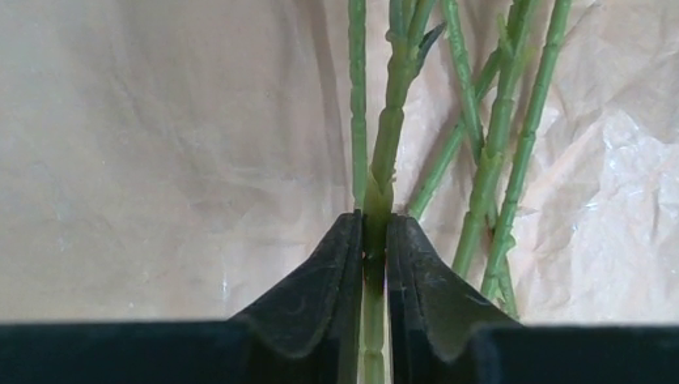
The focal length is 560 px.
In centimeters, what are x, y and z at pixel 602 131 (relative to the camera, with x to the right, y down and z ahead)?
(8.4, -1.9, 17.1)

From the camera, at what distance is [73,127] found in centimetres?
17.5

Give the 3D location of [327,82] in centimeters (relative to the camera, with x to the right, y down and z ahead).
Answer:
(-0.3, -3.4, 17.3)

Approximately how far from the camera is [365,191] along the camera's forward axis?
18.3 cm

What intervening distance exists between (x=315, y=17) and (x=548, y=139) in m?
0.082

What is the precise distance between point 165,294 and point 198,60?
0.258 ft

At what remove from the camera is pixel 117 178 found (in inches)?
7.11

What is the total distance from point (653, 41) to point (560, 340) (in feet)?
0.556

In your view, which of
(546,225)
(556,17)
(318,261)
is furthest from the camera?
(546,225)

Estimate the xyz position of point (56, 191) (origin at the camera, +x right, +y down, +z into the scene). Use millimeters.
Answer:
(-86, -1, 181)

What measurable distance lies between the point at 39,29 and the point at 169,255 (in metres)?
0.078

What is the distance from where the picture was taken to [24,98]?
173 millimetres

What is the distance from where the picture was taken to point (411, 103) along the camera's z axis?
0.571ft

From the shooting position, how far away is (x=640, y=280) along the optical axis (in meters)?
0.186

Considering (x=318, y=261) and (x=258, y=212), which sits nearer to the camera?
(x=318, y=261)

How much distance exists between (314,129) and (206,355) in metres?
0.147

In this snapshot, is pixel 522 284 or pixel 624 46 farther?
pixel 522 284

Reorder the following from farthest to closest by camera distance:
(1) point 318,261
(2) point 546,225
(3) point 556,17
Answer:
(2) point 546,225
(3) point 556,17
(1) point 318,261

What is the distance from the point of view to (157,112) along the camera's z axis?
175 millimetres

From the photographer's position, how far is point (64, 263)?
7.43 inches

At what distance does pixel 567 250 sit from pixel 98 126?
0.156 meters

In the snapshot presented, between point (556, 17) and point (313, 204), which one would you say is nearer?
point (556, 17)

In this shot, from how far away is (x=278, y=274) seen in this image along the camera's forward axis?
7.64 inches
